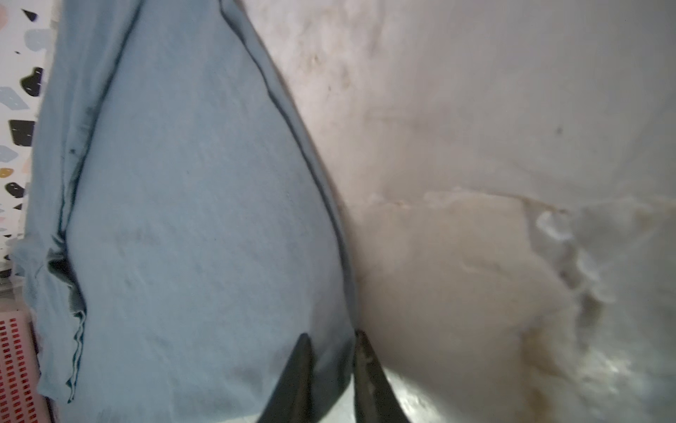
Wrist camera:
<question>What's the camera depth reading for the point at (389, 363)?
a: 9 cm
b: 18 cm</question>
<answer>a: 9 cm</answer>
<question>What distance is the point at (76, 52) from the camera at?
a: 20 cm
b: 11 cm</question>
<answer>a: 20 cm</answer>
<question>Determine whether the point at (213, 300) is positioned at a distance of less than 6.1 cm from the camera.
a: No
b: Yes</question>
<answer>a: No</answer>
